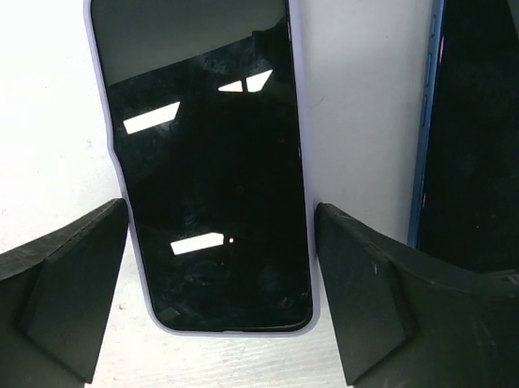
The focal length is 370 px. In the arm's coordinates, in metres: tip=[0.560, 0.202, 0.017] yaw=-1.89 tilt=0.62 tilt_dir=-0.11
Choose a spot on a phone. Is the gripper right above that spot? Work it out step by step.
Phone: pixel (196, 41)
Where the gripper would land: (221, 208)
Offset right in the picture ≈ -0.007 m
Offset up in the picture ≈ 0.064 m
Picture right, in the arm's axes = (cos(yaw), sin(yaw)) = (cos(-1.89), sin(-1.89)) = (-0.314, -0.949)
Picture up, in the arm's axes = (-sin(yaw), cos(yaw)) = (0.949, -0.314)
Move = offset right × picture right + offset up × picture up = -0.007 × (-0.314, -0.949) + 0.064 × (0.949, -0.314) = (0.063, -0.013) m
Target = tip + move = (0.560, 0.202) + (0.063, -0.013) = (0.623, 0.189) m
Distance to move = √(0.063² + (-0.013)²) = 0.064 m
Lined up (within 0.02 m)? 0.064 ≥ 0.02, so no
